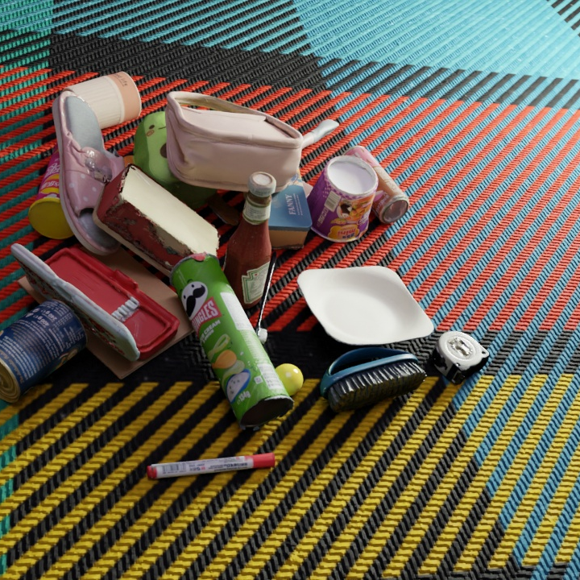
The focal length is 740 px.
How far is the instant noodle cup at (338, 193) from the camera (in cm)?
114.8
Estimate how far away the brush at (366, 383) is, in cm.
94.0
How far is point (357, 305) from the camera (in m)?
1.008
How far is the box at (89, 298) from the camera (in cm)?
91.6
